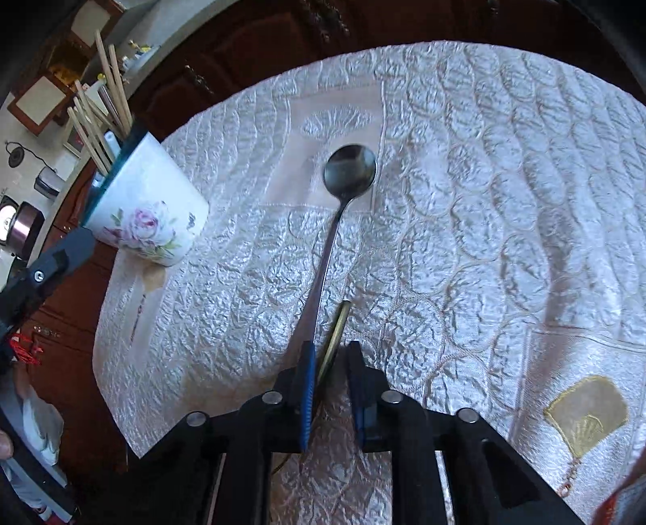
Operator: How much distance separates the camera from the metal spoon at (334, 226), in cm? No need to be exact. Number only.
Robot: 15
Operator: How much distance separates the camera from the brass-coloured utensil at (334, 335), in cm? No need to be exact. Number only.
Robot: 12
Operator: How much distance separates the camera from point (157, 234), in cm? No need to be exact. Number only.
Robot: 19
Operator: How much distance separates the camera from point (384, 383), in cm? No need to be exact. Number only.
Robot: 9
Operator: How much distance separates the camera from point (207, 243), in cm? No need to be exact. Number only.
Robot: 21
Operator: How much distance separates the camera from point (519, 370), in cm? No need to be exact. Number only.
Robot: 8
